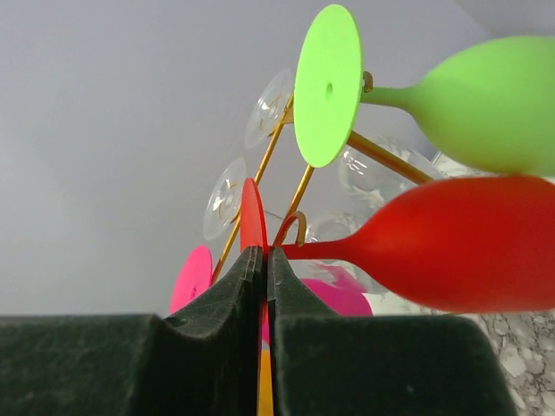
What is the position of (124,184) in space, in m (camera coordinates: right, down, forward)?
(-0.242, -0.038, 0.554)

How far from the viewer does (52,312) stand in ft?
2.042

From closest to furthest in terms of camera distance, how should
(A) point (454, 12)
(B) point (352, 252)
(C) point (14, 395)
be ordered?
(C) point (14, 395) → (B) point (352, 252) → (A) point (454, 12)

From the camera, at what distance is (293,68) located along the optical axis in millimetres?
531

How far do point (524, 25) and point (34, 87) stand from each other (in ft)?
2.282

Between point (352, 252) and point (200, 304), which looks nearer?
point (200, 304)

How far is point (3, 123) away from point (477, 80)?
1.902ft

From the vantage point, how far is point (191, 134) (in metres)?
0.543

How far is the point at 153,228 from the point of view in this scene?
0.592 m

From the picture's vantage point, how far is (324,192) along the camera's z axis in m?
0.623

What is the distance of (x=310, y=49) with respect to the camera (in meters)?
0.184

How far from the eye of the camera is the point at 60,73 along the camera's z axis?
47.7cm

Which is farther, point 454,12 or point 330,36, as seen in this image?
point 454,12

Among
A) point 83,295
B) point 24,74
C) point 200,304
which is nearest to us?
point 200,304

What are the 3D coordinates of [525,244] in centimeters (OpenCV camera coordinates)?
(10.9, 1.6, 15.3)

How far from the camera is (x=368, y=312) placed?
0.329m

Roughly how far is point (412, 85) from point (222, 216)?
45.4 centimetres

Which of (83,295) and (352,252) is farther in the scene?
(83,295)

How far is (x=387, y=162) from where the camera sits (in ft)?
0.808

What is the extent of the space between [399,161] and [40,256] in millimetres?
592

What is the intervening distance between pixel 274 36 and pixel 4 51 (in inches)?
14.16

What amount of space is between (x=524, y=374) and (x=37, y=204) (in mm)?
679

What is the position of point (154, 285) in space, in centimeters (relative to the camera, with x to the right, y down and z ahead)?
(-22.5, 14.1, 63.7)
